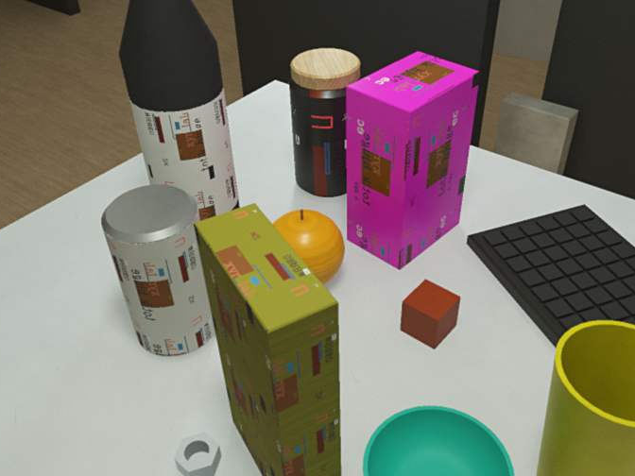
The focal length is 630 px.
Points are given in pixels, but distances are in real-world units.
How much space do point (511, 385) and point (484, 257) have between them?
0.440ft

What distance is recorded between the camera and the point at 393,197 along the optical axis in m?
0.52

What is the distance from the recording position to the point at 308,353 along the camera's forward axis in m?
0.29

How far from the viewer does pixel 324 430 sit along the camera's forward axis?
0.34 m

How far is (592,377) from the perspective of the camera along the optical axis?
1.237 ft

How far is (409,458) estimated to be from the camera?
414 millimetres

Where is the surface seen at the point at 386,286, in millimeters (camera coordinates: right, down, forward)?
(60, 42, 547)

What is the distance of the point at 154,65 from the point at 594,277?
0.39 meters

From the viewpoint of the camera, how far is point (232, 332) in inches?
13.36

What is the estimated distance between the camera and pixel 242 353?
13.21 inches

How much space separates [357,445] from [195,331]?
14.9cm

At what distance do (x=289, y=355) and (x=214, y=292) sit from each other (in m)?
0.08

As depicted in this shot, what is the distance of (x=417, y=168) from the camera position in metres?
0.51

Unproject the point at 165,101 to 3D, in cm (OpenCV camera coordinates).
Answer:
(-11.6, -10.4, 48.4)

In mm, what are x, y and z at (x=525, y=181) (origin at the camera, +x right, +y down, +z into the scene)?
(221, -60, 664)

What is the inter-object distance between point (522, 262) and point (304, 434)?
0.951 feet

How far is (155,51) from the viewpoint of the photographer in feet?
1.52
